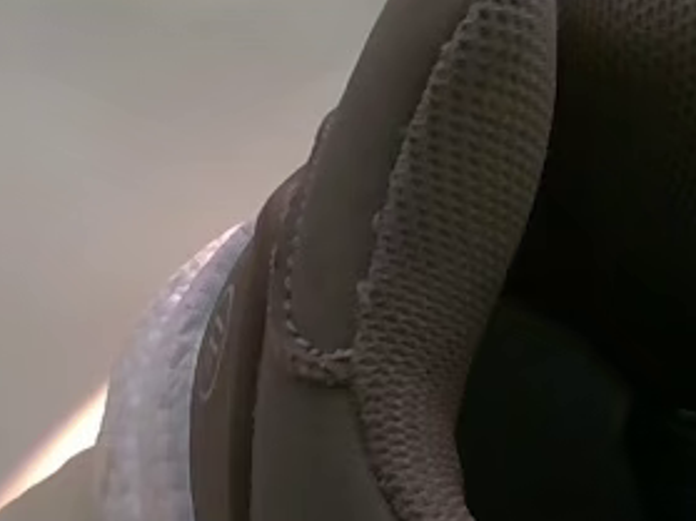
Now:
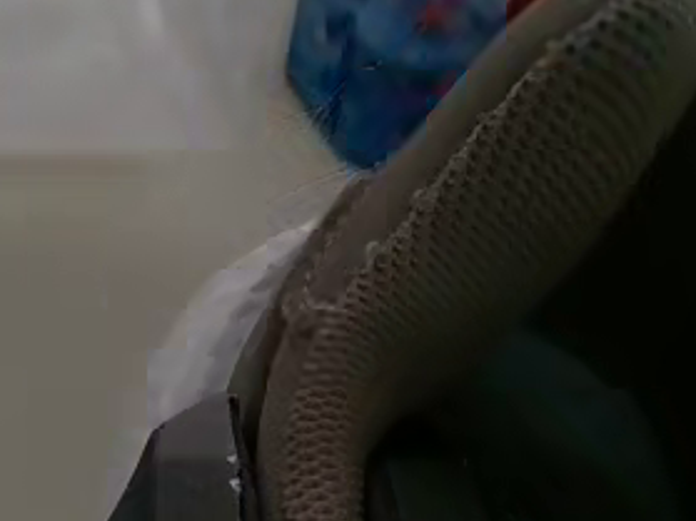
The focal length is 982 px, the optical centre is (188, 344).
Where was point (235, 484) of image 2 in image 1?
on the gripper
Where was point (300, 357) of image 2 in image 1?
on the gripper
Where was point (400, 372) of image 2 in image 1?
on the gripper
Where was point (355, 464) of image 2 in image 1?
on the gripper
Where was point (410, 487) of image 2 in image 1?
on the gripper
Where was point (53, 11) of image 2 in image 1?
out of view
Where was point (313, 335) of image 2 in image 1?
on the gripper
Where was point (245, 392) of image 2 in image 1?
on the gripper
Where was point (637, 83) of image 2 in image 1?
on the gripper
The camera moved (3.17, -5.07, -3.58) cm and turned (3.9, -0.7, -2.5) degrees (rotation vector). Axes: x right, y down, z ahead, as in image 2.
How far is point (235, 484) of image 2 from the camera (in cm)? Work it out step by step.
Match in image 1: it moves with the camera, so can't triangulate
Estimated depth ~ 7.3 cm
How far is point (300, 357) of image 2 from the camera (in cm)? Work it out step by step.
Match in image 1: it moves with the camera, so can't triangulate
Estimated depth ~ 7.3 cm
